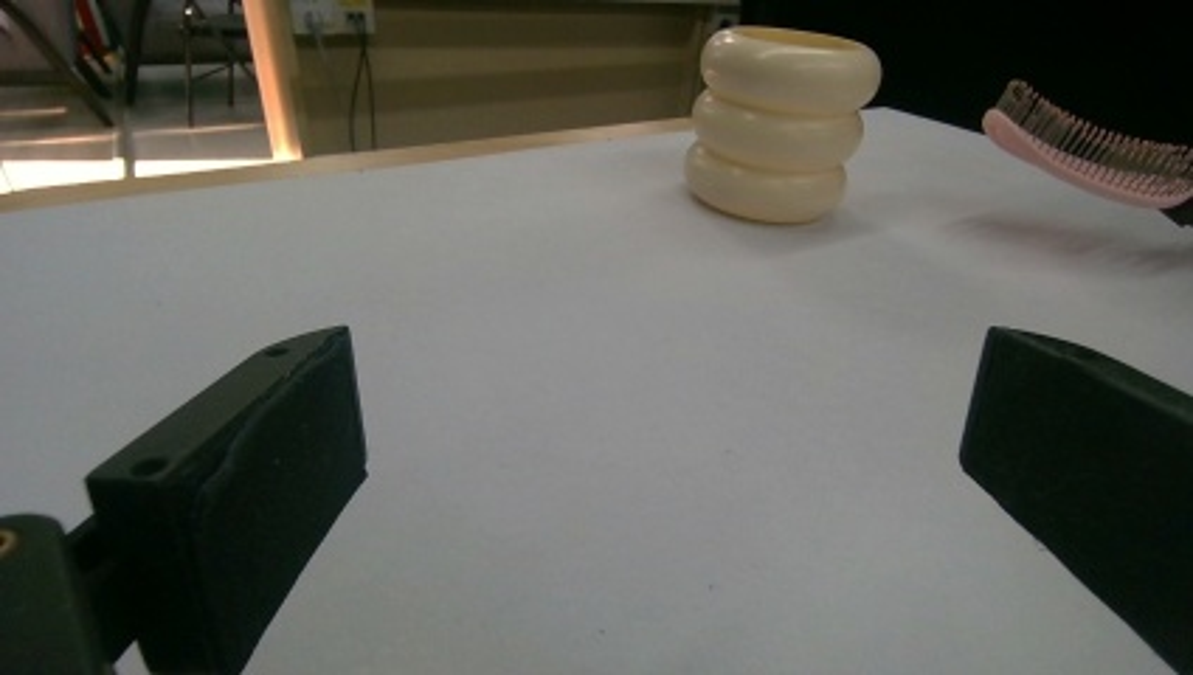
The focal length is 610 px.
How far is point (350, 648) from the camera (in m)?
0.14
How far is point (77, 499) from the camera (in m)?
0.17
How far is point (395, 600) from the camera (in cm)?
15.1
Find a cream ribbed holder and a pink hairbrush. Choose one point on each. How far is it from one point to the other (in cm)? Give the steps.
Cream ribbed holder: at (792, 80), depth ≈ 32.5 cm
Pink hairbrush: at (1132, 170), depth ≈ 34.7 cm
Gap across the image ≈ 20.7 cm
Depth gap = 34.7 − 32.5 = 2.2 cm
Distance = √(gap across the image² + depth gap²) = √(20.7² + 2.2²) = 20.8 cm
